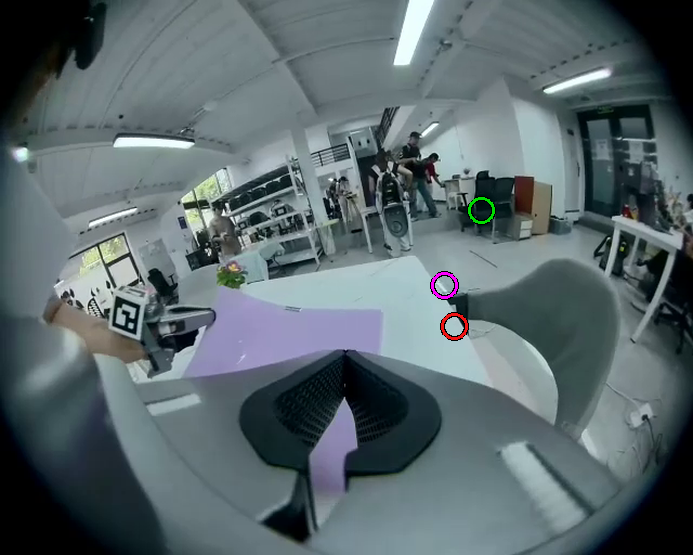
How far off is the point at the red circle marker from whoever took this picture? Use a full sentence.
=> Relative to the camera, the point at the red circle marker sits at a depth of 0.24 meters.
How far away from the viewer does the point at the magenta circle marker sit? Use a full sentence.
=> From the viewpoint of this photo, the point at the magenta circle marker is 1.58 meters away.
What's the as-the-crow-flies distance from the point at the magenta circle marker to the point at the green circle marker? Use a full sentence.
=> The vector from the point at the magenta circle marker to the point at the green circle marker has a length of 1.77 meters.
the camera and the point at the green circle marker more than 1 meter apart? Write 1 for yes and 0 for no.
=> 1
